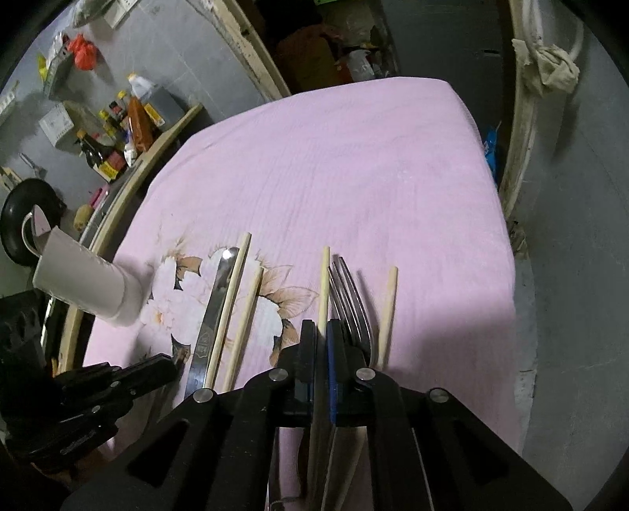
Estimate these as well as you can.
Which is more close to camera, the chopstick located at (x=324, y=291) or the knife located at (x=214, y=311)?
chopstick

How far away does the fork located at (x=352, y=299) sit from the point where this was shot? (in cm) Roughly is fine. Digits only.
13

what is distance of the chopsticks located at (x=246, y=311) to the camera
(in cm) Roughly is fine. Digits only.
15

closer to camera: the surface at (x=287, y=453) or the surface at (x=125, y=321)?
surface at (x=287, y=453)

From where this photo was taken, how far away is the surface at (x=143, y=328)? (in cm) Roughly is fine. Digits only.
18

